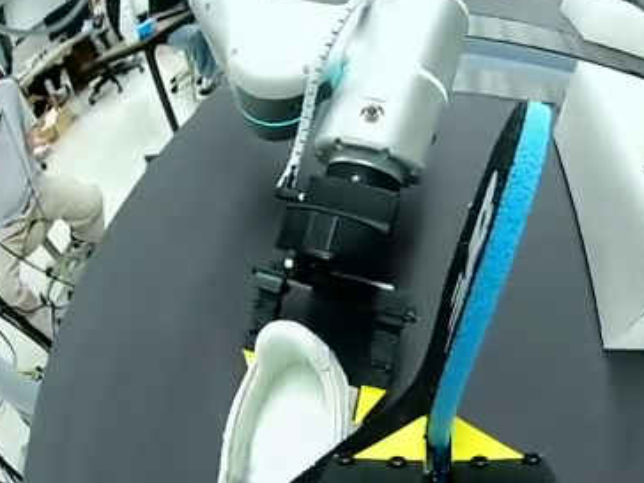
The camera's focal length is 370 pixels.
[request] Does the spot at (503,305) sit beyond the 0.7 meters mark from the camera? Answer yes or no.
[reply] no
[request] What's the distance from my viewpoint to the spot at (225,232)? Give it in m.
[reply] about 0.463 meters
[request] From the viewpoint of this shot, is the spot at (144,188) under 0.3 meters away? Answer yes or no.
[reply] no
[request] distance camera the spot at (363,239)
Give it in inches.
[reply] about 8.9 inches
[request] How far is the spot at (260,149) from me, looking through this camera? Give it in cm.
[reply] about 56.9 centimeters
